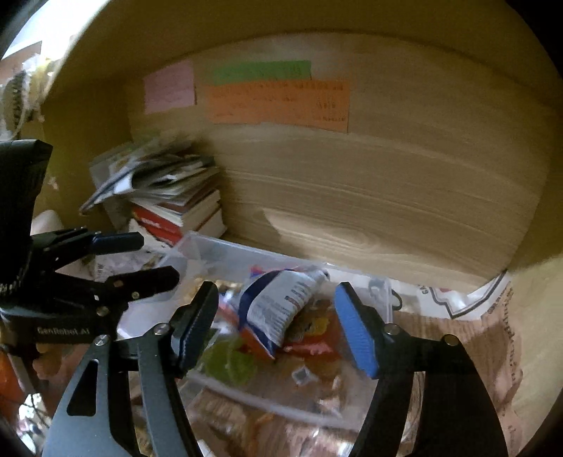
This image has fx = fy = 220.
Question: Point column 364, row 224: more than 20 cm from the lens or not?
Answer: yes

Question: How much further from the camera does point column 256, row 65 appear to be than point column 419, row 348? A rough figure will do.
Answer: 16 cm

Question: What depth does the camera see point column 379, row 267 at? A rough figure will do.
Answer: 31 cm

